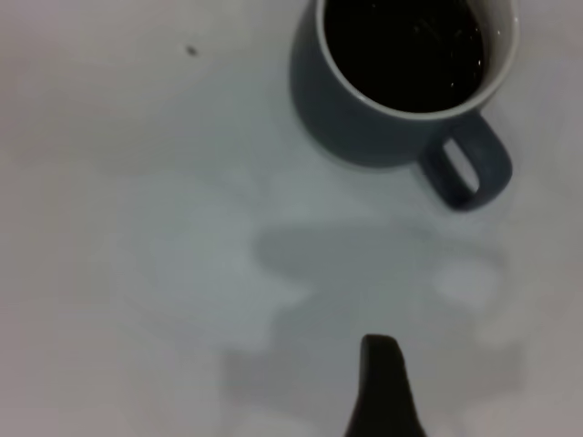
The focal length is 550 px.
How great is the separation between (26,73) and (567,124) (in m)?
0.30

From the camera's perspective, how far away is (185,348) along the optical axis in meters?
0.29

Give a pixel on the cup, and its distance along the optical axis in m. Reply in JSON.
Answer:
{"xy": [364, 119], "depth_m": 0.252}

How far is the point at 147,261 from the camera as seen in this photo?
295mm

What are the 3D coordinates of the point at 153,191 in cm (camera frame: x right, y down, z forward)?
(-7.2, -1.7, 29.9)

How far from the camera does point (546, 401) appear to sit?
0.987ft

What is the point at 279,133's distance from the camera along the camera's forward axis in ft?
1.01

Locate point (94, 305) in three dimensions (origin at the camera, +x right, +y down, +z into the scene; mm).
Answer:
(-100, 43, 290)

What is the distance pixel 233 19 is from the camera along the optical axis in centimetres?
31.3

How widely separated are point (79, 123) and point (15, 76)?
0.04 m

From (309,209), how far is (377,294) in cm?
5.9

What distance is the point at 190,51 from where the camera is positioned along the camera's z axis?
31.0 centimetres

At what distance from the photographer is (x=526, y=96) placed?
31.8 cm

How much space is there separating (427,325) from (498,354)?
0.136ft

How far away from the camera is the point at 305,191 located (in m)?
0.30
